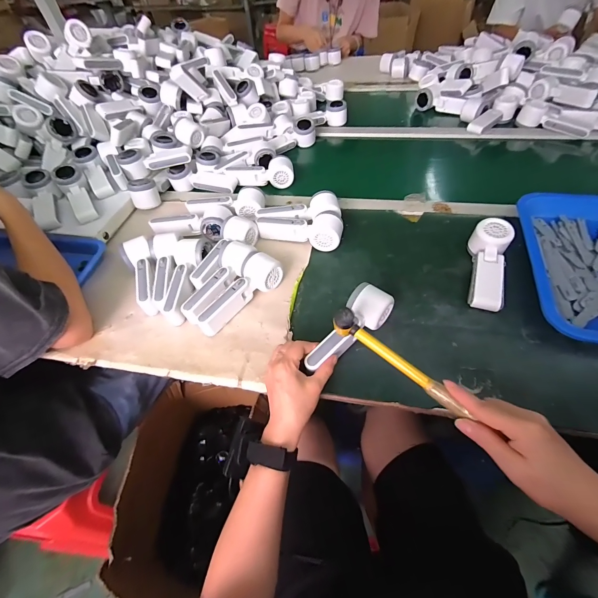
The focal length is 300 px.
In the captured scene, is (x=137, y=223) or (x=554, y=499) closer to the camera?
(x=554, y=499)

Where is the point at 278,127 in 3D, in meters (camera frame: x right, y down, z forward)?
(-0.056, -0.474, 0.836)

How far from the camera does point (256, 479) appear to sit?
35.1 cm

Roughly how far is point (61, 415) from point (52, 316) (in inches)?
8.94

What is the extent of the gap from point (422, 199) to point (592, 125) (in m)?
0.519

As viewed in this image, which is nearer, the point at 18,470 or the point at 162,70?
the point at 18,470

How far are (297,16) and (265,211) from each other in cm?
137.0

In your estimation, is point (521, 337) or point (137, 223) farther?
point (137, 223)

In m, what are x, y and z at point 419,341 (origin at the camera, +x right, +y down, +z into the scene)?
(0.181, 0.064, 0.457)

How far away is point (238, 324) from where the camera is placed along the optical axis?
496mm

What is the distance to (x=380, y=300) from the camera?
0.453 metres

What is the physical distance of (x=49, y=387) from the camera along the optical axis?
544mm

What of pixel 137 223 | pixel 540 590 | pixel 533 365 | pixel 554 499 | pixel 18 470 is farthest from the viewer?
pixel 540 590

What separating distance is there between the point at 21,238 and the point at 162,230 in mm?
221

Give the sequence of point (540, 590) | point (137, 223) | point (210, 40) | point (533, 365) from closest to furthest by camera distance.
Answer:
point (533, 365), point (137, 223), point (540, 590), point (210, 40)

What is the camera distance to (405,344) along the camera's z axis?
1.493 feet

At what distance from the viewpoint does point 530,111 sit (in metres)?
0.787

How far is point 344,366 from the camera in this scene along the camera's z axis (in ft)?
1.454

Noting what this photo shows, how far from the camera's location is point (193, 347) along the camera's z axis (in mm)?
478

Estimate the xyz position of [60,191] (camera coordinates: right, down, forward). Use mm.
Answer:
(-541, -243, 688)

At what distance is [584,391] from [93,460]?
79.3cm

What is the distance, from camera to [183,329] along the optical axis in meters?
0.501

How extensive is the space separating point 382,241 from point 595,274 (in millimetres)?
339
